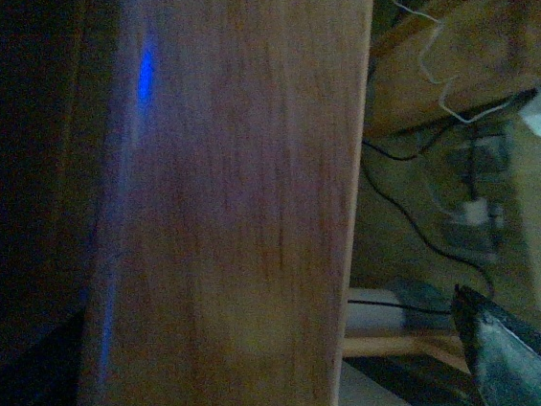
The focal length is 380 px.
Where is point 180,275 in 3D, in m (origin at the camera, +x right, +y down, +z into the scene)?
(-0.015, 0.012, 0.065)

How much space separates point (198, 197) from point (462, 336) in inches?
3.03

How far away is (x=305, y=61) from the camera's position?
0.229 ft

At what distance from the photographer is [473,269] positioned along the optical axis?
73.9 centimetres

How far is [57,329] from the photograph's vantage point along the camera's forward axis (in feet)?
0.24

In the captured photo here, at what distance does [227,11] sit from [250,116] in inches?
0.71

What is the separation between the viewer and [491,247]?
71.2cm

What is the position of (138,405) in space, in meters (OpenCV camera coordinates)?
(-0.023, 0.035, 0.064)

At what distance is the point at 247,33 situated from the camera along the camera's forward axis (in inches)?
2.65

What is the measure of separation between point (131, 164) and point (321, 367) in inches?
1.99

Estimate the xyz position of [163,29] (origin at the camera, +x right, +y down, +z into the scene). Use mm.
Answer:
(-18, -29, 64)

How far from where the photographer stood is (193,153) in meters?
0.07

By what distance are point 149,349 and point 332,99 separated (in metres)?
0.06

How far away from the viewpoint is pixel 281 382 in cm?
7.0

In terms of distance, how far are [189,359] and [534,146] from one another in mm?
774

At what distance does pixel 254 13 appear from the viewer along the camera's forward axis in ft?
0.22

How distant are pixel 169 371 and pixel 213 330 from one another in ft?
0.03

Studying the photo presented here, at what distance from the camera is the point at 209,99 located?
66mm
